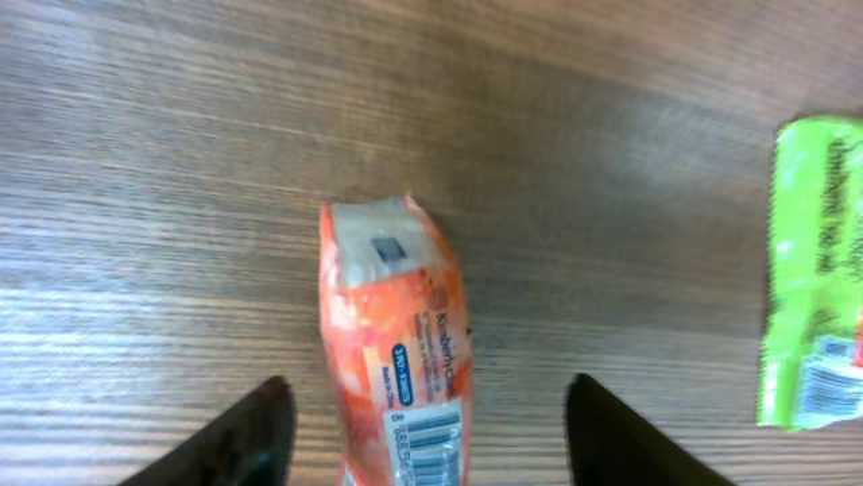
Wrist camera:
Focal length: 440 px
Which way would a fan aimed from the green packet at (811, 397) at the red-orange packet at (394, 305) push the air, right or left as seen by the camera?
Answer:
left
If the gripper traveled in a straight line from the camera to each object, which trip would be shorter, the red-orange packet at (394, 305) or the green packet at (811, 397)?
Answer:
the red-orange packet
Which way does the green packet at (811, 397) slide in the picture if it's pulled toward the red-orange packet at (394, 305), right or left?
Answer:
left
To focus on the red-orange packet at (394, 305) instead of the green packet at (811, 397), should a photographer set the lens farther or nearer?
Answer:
nearer
